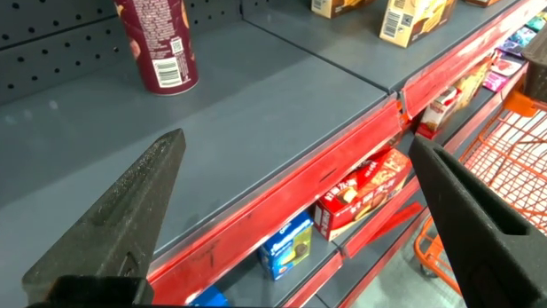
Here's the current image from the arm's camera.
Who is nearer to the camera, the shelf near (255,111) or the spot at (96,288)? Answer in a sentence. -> Of the shelf near (255,111) and the spot at (96,288), the lower depth value goes to the spot at (96,288).
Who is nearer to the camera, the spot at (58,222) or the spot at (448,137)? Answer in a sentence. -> Of the spot at (58,222) and the spot at (448,137), the lower depth value goes to the spot at (58,222).
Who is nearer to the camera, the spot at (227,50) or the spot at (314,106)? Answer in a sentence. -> Of the spot at (227,50) and the spot at (314,106), the lower depth value goes to the spot at (314,106).
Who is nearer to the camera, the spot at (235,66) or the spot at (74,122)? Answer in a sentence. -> Of the spot at (235,66) and the spot at (74,122), the lower depth value goes to the spot at (74,122).
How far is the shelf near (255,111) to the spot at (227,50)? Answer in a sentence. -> A string stretched from the shelf near (255,111) to the spot at (227,50) would measure 144 millimetres.
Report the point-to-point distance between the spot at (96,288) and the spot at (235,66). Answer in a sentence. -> The segment joining the spot at (96,288) and the spot at (235,66) has a length of 356 millimetres.
